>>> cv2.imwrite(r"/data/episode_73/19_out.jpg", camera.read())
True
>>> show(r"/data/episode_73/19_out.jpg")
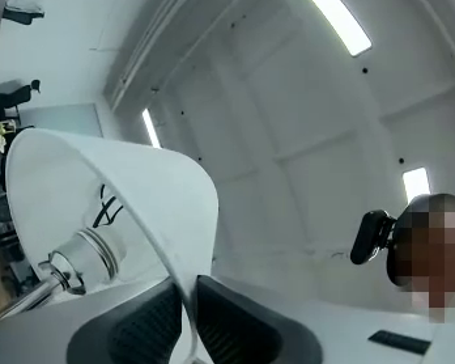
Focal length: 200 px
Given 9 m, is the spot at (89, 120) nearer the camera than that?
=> Yep
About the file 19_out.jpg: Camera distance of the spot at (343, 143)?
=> Approx. 2.5 m
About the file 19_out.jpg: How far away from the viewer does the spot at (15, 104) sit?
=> Approx. 2.2 m
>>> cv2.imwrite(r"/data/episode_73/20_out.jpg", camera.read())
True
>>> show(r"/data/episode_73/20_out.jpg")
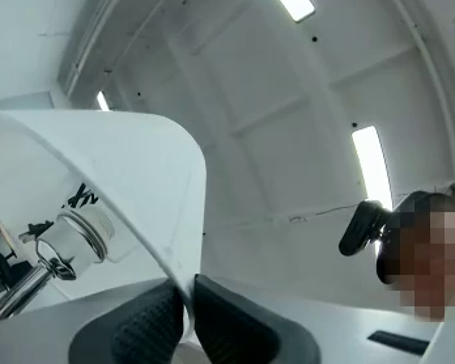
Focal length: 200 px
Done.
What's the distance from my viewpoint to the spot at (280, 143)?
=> Approx. 2.8 m
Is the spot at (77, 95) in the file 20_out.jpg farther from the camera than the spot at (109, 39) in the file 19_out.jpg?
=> Yep
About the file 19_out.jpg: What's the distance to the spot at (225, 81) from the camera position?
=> Approx. 3.3 m
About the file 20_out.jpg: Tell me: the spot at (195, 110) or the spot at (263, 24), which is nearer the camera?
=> The spot at (263, 24)
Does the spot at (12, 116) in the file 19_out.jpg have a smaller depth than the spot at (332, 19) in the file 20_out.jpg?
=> Nope
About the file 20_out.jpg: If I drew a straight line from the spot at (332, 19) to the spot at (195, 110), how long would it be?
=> Approx. 2.4 m
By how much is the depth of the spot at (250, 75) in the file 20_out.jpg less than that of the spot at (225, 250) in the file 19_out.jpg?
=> 1.6 m
